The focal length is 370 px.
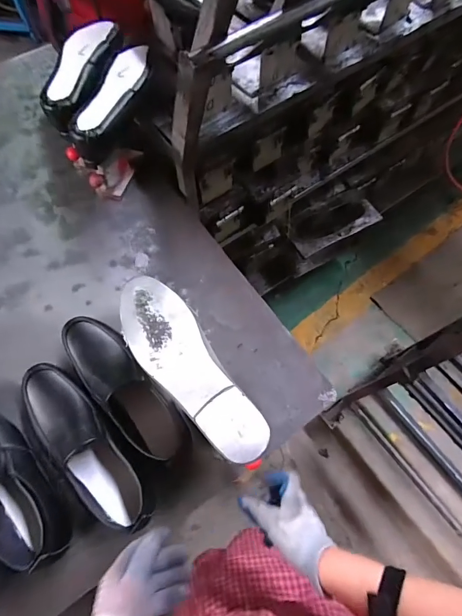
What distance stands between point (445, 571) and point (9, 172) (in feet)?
5.425

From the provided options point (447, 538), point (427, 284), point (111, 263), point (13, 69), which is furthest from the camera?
point (427, 284)

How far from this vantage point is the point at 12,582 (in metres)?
0.543

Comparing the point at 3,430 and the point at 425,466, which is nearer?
the point at 3,430

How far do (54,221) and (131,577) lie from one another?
2.188 ft

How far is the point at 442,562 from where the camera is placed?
115.6cm

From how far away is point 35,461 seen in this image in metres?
0.575

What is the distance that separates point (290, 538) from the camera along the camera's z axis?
44.9cm

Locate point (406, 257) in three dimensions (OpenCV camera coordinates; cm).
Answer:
(74.3, -21.5, 156.8)

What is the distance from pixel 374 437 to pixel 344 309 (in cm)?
49.9

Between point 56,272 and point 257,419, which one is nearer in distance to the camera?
point 257,419

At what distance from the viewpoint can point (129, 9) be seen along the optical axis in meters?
0.843

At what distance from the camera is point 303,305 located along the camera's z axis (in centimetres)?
150.7

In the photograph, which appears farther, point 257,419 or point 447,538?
point 447,538

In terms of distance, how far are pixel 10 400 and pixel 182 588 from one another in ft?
1.327

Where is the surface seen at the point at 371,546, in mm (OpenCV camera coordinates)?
(448, 761, 1185)

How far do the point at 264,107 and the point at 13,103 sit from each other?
63.3 cm

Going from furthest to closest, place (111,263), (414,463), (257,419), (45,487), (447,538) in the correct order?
(414,463) > (447,538) > (111,263) > (45,487) > (257,419)

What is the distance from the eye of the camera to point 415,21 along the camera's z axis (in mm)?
898

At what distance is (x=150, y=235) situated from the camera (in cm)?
78.0

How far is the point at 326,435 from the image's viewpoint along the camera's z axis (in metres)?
1.302

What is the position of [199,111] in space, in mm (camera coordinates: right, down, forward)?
(-51, -319, 601)

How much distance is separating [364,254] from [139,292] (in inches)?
51.36
